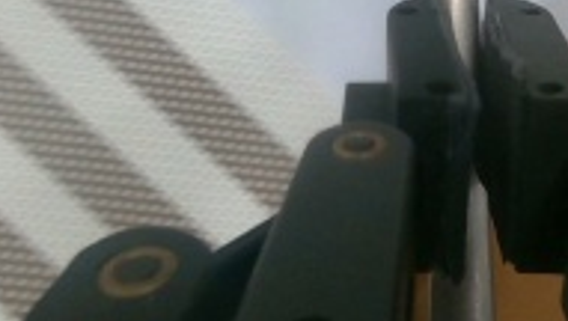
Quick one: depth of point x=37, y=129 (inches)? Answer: ~5.4 in
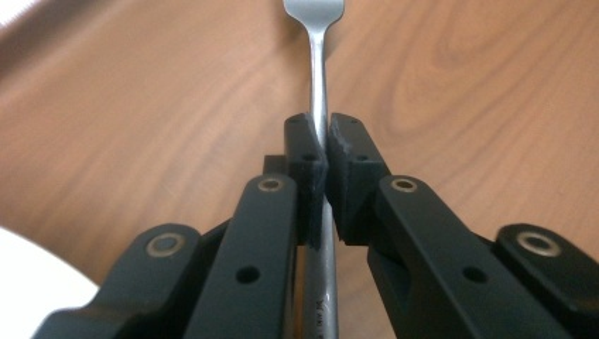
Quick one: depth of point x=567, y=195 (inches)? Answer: ~5.7 in
